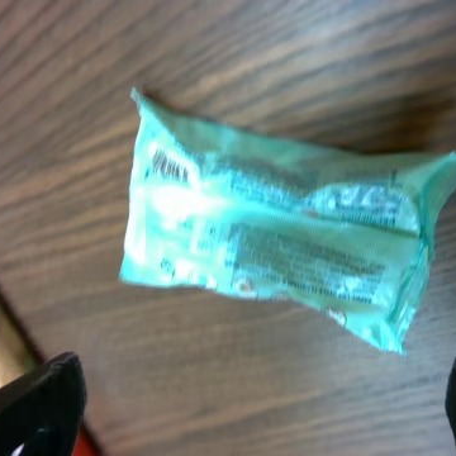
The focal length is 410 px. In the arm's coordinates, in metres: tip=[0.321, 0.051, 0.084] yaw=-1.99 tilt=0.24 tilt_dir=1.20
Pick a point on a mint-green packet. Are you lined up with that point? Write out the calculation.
Mint-green packet: at (274, 219)
Spot straight below the gripper: (306, 249)
Gap right in the picture ≈ -0.014 m
Gap up in the picture ≈ 0.008 m
Picture right, in the arm's axes = (cos(yaw), sin(yaw)) = (cos(-1.99), sin(-1.99)) = (-0.407, -0.913)
Picture up, in the arm's axes = (-sin(yaw), cos(yaw)) = (0.913, -0.407)
Move = gap right × picture right + gap up × picture up = -0.014 × (-0.407, -0.913) + 0.008 × (0.913, -0.407) = (0.013, 0.010) m
New position = tip + move = (0.321, 0.051) + (0.013, 0.010) = (0.334, 0.061) m
Length of the move = √(0.013² + 0.010²) = 0.016 m
Lined up (within 0.02 m)? 0.016 < 0.02, so yes
